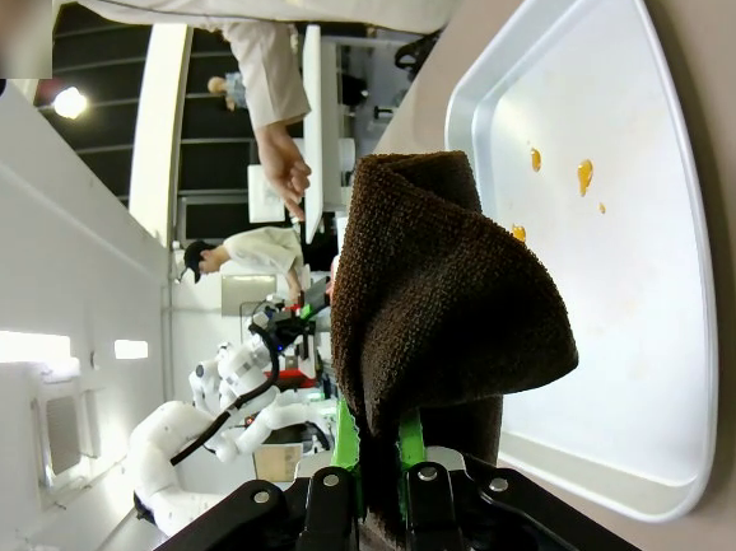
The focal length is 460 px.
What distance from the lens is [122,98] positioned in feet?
17.106

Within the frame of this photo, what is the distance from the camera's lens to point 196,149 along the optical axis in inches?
224.39

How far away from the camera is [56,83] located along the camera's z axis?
4939 millimetres

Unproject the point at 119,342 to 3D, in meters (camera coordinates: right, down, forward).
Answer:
(-2.244, 0.598, 3.751)

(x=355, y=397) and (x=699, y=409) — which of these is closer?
(x=355, y=397)

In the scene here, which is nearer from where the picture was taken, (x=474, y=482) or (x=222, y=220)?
(x=474, y=482)

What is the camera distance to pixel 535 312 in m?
0.116

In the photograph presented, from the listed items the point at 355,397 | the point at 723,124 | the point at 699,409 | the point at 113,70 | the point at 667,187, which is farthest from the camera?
the point at 113,70

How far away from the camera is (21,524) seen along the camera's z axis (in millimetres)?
1697

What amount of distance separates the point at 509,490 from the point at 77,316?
3599 millimetres

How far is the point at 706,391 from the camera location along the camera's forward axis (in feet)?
0.584

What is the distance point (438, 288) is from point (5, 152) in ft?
9.315

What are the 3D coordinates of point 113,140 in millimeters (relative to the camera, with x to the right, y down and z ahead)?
(-3243, -1749, 5174)

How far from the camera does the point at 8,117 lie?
6.360 feet

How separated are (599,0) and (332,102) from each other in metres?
1.917

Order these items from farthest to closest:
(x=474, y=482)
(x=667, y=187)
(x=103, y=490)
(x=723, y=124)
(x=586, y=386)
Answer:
1. (x=103, y=490)
2. (x=586, y=386)
3. (x=667, y=187)
4. (x=723, y=124)
5. (x=474, y=482)

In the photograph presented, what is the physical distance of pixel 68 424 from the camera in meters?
2.547

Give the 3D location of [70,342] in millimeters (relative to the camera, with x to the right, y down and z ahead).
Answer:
(-2097, 464, 2791)

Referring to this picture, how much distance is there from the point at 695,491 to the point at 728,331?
0.083 metres

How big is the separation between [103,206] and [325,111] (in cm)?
264.2

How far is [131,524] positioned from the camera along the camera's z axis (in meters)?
3.264

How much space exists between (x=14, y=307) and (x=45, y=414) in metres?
0.694

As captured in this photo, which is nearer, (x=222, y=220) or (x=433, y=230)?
(x=433, y=230)
